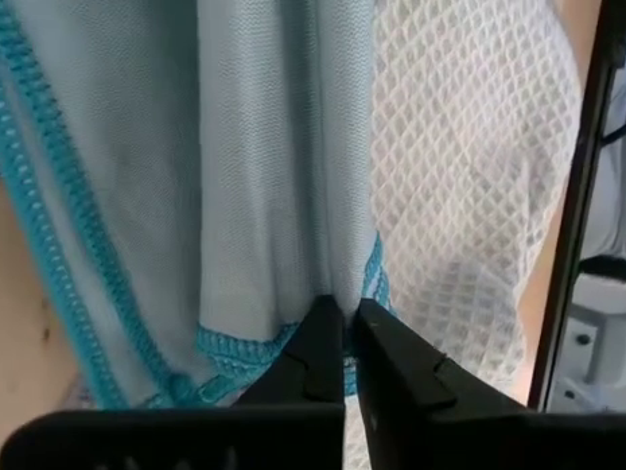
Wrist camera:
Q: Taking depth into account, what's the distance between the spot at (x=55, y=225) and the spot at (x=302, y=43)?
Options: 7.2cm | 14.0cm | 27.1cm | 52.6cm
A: 7.2cm
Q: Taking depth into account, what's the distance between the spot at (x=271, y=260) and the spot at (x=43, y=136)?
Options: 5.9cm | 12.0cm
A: 5.9cm
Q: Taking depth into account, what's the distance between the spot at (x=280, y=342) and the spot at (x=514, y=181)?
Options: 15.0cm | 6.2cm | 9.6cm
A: 15.0cm
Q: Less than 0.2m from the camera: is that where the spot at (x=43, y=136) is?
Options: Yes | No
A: Yes
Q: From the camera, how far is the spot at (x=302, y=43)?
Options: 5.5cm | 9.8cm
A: 9.8cm
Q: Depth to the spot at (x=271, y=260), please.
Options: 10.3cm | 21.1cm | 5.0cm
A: 10.3cm
